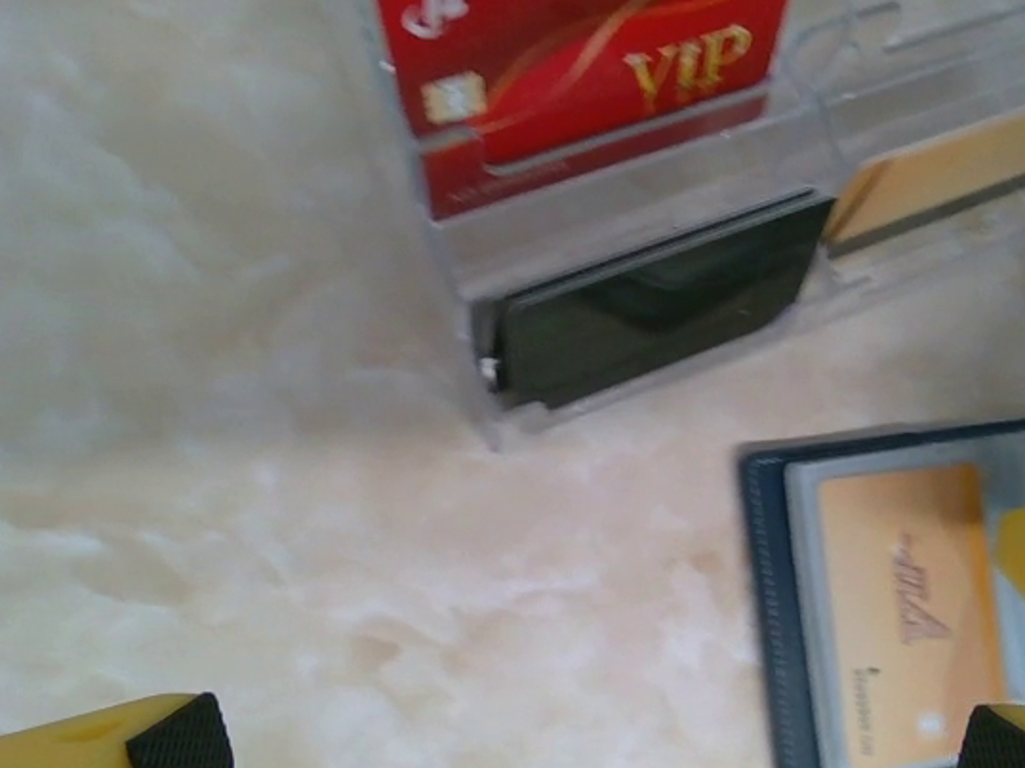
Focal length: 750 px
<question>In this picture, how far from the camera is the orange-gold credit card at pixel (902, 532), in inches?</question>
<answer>8.7 in</answer>
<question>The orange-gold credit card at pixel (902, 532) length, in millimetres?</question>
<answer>86 mm</answer>
